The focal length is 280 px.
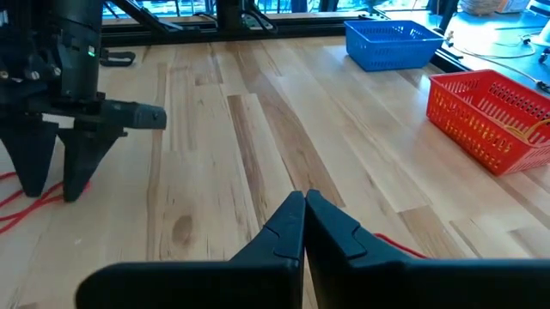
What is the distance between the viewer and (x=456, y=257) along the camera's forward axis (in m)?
0.237

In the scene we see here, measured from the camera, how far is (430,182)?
0.303 metres

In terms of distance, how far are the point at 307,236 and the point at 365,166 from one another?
244 millimetres

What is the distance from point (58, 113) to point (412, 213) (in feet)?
1.084

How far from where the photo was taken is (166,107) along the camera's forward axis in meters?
0.385

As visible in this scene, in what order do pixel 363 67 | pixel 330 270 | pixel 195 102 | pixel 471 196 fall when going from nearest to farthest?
pixel 330 270 → pixel 471 196 → pixel 195 102 → pixel 363 67

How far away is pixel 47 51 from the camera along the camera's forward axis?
0.212 m

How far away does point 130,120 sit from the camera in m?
0.221

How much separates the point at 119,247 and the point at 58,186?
0.107m

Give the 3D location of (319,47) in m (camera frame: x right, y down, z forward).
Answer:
(0.080, -0.223, 0.581)

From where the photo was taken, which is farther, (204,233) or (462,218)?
(462,218)

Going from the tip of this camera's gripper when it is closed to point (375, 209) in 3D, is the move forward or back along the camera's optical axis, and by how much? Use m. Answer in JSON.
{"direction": "forward", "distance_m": 0.163}

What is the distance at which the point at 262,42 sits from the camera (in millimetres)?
587

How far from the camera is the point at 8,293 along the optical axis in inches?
7.80

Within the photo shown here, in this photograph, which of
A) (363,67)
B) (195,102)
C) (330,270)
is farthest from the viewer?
(363,67)

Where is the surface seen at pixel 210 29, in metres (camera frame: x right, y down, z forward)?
(-0.145, -0.259, 0.575)

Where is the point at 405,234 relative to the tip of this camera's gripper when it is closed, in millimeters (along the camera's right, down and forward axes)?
(102, 54, 143)

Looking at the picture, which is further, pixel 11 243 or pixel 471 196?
pixel 471 196

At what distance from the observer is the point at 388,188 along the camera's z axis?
293mm

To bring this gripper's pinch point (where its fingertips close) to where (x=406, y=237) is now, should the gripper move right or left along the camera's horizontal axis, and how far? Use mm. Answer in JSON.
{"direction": "right", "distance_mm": 102}

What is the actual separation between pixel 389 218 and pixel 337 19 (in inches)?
22.31

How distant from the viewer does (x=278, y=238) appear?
6.7 cm

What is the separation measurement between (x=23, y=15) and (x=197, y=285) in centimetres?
28.2

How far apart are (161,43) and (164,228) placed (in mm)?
441

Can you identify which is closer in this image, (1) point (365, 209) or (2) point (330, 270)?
(2) point (330, 270)

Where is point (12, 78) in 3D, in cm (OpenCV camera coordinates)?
(-19.3, -5.5, 19.9)

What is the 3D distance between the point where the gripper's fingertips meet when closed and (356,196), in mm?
186
